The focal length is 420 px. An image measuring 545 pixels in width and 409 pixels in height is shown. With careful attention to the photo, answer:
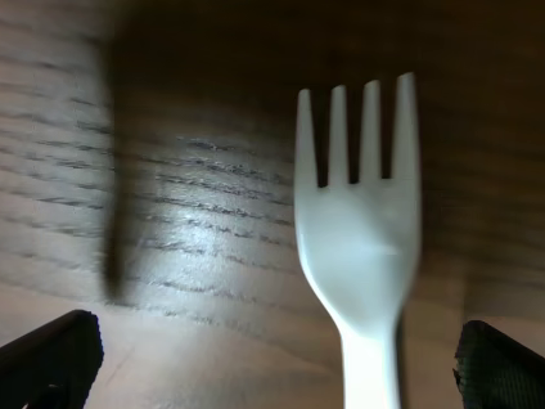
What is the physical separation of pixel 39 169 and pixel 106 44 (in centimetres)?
3.1

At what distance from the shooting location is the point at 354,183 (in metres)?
0.089

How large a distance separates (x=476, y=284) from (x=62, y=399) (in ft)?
0.314

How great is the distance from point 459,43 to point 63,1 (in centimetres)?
7.1

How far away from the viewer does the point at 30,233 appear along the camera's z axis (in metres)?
0.096

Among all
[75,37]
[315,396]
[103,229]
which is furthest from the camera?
[315,396]

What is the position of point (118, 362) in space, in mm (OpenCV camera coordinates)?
(-43, 44, 117)

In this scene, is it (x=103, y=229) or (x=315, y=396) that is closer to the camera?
(x=103, y=229)

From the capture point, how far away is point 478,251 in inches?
3.83

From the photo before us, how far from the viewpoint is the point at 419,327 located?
0.358 feet

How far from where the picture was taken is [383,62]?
7.7 centimetres

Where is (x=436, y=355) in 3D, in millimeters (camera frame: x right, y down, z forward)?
(45, 41, 114)

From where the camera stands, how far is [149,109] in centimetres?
8.2

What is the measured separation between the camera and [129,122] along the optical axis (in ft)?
0.274

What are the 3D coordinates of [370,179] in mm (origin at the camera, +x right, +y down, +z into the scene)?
(21, -5, 88)

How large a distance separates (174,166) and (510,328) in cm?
9.5

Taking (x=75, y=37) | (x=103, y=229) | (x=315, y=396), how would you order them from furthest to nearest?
1. (x=315, y=396)
2. (x=103, y=229)
3. (x=75, y=37)

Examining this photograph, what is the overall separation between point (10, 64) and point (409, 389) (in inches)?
5.00

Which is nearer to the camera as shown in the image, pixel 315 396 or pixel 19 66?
pixel 19 66

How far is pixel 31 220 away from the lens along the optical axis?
0.095m

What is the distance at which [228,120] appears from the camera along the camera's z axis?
0.083 meters

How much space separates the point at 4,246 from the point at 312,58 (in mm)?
83
